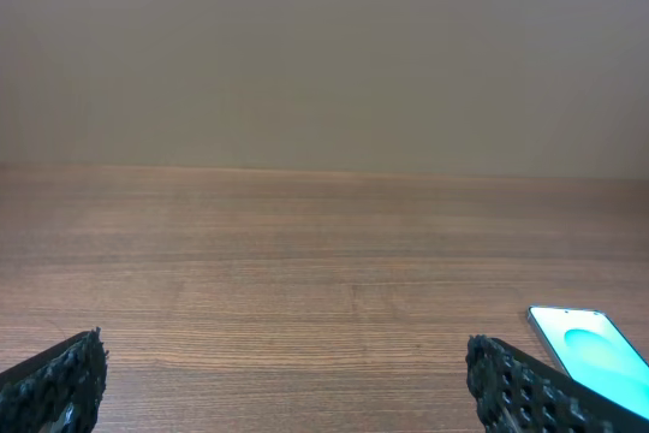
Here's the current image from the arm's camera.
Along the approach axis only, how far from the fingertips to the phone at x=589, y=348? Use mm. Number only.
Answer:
170
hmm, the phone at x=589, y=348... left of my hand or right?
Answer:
right
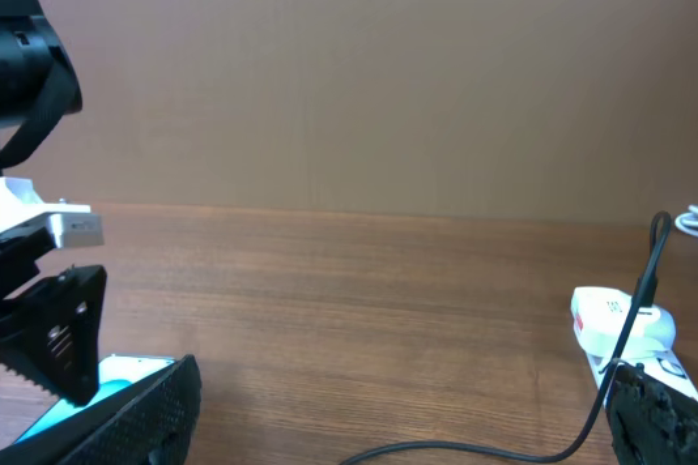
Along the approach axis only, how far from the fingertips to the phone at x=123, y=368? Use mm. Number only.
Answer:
191
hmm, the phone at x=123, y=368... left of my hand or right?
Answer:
left
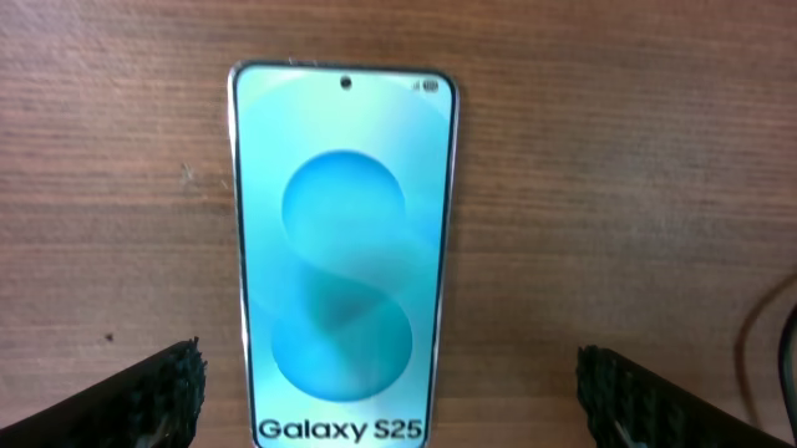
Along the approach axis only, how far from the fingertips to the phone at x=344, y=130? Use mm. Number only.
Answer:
58
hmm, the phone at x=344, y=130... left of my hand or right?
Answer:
left
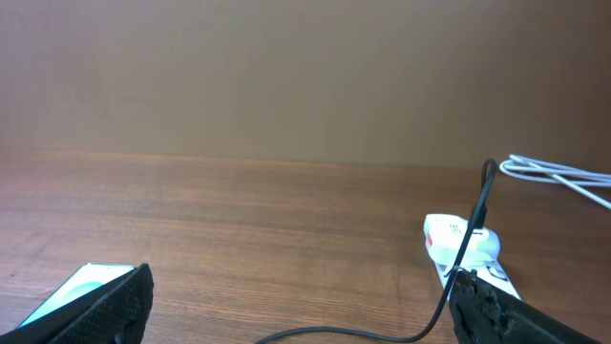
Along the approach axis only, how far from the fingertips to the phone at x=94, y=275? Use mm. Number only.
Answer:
188
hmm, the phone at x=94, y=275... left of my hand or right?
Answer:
left
